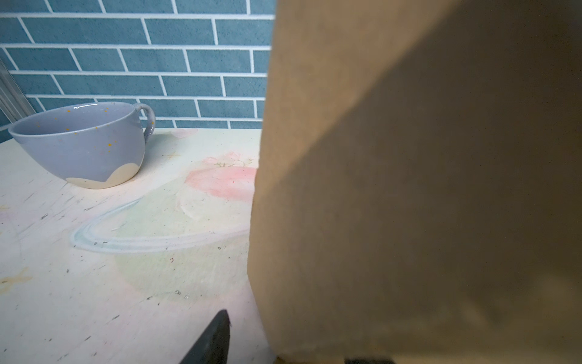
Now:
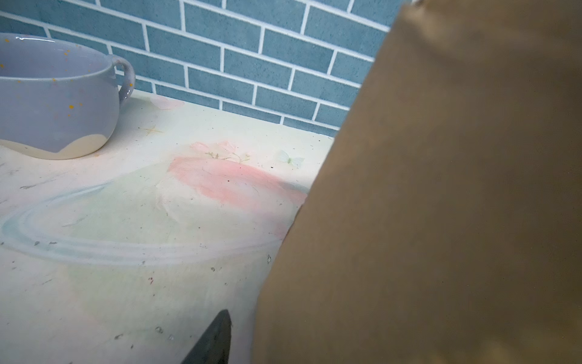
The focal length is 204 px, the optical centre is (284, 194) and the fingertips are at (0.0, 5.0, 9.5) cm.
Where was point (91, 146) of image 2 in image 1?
[128, 173]
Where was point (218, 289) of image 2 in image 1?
[223, 262]
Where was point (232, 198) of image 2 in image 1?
[236, 194]
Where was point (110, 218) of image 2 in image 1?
[143, 221]
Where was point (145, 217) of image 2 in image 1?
[167, 218]
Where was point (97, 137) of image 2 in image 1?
[130, 165]
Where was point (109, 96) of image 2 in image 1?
[135, 133]
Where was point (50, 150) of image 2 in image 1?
[100, 180]
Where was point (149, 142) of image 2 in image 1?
[170, 164]
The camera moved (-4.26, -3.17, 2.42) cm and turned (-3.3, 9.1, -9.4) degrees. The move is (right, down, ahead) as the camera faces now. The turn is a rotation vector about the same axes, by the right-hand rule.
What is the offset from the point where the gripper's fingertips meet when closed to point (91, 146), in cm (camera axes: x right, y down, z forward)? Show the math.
Same point in image 1: (128, 173)
Lens distortion: small
Corrected for the turn = (128, 173) rotated by (3.3, -9.1, 9.4) degrees = (75, 124)
Disparity in y = 124 - 146 = -22 px
Pixels from centre = 124 - 194 = -70 px
Depth = (focal length * move down - pixels from centre * move ahead) / disparity = (204 * (-3.17) - (-70) * 2.42) / (-22) = (-646.68 - (-169.4)) / (-22) = -477.28 / (-22) = 21.7 cm
Right of the camera: about -20.5 cm
Down from the camera: about -4.9 cm
Offset = (right, down, depth) - fingertips = (-20.5, -4.9, 21.7) - (0.0, 5.0, 9.5) = (-20.5, -9.9, 12.2) cm
If I closed now, would that point be between the fingertips? no
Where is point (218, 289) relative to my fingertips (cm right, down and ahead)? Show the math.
Same point in image 1: (223, 262)
Lens distortion: small
Corrected for the turn = (223, 262) rotated by (3.3, -9.1, 9.4) degrees = (177, 239)
Disparity in y = 239 - 289 = -50 px
Pixels from centre = 239 - 194 = 45 px
Depth = (focal length * move down - pixels from centre * move ahead) / disparity = (204 * (-3.17) - 45 * 2.42) / (-50) = (-646.68 - 108.9) / (-50) = -755.58 / (-50) = 15.1 cm
Right of the camera: about -4.9 cm
Down from the camera: about 6.5 cm
Offset = (right, down, depth) - fingertips = (-4.9, 6.5, 15.1) - (0.0, 5.0, 9.5) = (-4.9, 1.5, 5.6) cm
If I closed now, would that point be between the fingertips? no
